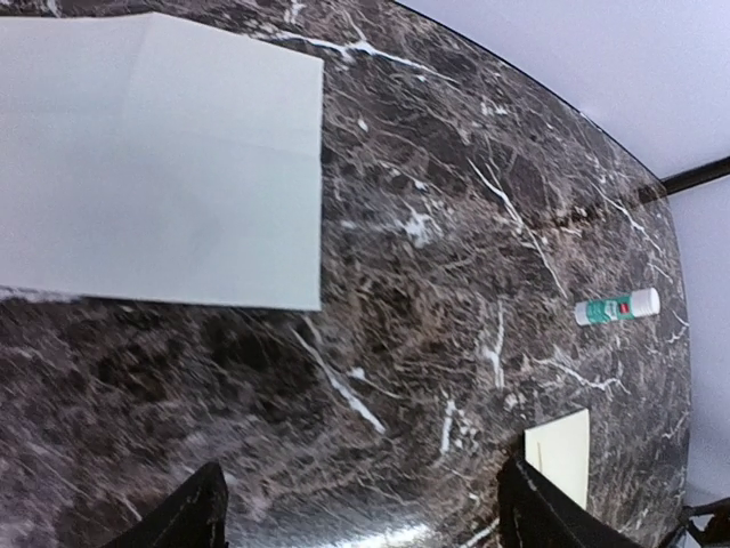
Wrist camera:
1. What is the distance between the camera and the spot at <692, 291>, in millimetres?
614 mm
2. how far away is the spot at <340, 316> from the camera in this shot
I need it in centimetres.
23.5 cm
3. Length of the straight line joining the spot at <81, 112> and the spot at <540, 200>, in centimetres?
39.5 cm
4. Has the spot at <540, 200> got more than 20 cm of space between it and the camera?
Yep
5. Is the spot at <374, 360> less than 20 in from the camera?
Yep
